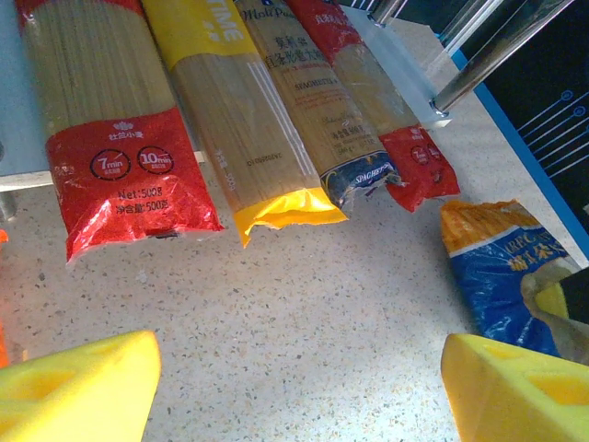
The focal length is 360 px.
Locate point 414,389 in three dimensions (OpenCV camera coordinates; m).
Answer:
(0.108, 0.152, 0.321)

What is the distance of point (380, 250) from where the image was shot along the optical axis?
1.260ft

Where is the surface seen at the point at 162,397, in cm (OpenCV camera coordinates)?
(-8.8, 11.8, 23.8)

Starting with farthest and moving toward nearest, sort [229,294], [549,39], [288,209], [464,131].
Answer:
[549,39], [464,131], [229,294], [288,209]

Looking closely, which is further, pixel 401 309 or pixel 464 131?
pixel 464 131

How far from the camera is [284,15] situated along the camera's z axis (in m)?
0.35

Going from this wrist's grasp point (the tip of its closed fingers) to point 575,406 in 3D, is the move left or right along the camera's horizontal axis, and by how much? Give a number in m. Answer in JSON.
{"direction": "right", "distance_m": 0.045}

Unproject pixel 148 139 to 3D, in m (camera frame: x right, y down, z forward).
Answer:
(-0.088, -0.049, 0.215)

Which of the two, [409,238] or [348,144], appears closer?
[348,144]

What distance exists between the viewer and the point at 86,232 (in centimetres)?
18.7

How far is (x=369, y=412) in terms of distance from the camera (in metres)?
0.29

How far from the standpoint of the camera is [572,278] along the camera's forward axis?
1.098 ft

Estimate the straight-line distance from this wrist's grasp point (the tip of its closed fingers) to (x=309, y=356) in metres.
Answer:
0.22

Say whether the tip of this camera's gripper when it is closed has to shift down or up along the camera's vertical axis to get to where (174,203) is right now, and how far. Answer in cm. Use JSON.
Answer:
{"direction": "up", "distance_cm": 4.4}

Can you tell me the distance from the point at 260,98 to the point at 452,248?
261mm

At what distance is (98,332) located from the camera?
240 mm

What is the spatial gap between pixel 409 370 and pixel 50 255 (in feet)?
1.02

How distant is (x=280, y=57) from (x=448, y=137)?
0.35m

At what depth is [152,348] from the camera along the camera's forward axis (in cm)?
9.1

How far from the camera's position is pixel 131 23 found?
26.3 centimetres

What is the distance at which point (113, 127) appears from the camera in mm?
210

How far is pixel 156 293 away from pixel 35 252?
8.6cm

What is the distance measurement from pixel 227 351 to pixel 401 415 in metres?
0.16

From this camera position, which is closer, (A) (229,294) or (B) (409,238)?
(A) (229,294)

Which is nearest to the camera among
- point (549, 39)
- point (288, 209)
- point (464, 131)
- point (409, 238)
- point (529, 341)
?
point (288, 209)

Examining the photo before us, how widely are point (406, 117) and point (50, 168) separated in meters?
0.30

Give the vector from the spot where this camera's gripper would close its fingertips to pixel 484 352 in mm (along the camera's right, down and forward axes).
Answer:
(39, -6, -17)
